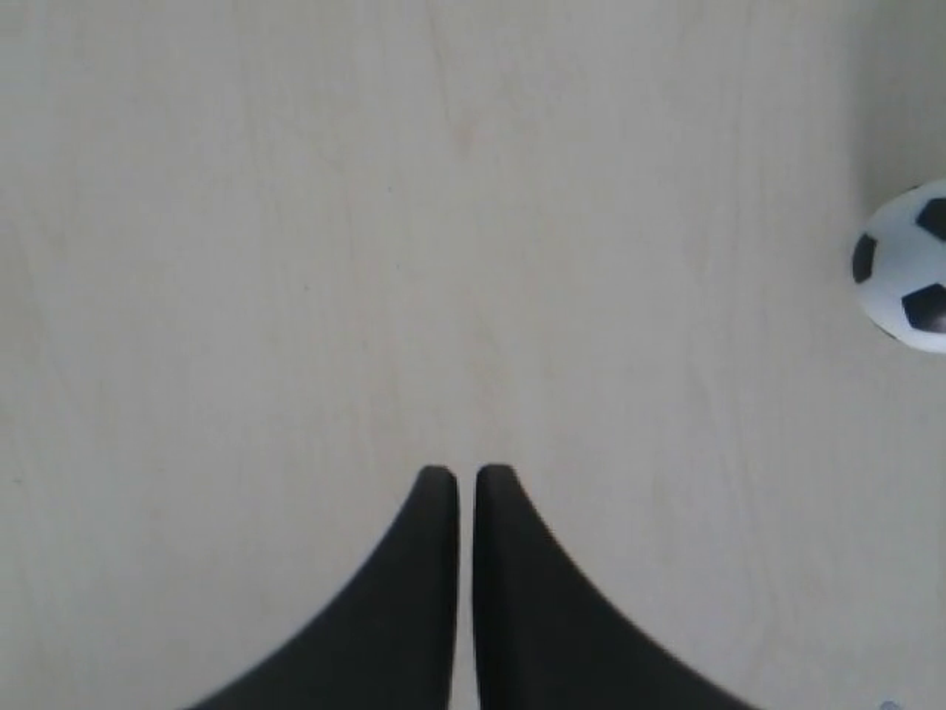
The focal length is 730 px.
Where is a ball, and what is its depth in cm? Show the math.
Location: (905, 266)
Endpoints: (898, 195), (898, 340)
Apparent size = 340 - 195 = 145 px
True size ≈ 3.0 cm
Distance from the camera = focal length * true size / apparent size = 730 * 3.0 / 145 = 15.1 cm
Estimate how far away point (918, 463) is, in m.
0.177
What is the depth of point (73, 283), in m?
0.222
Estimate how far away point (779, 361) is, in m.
0.180
